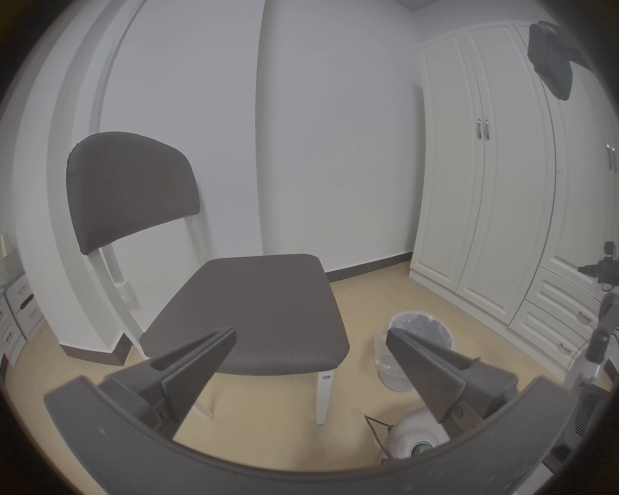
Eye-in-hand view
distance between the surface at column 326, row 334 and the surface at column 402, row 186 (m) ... 1.277
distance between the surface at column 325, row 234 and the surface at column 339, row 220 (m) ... 0.123
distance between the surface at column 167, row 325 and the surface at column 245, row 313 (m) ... 0.151
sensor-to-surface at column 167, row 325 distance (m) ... 0.222
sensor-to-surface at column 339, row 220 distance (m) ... 1.027
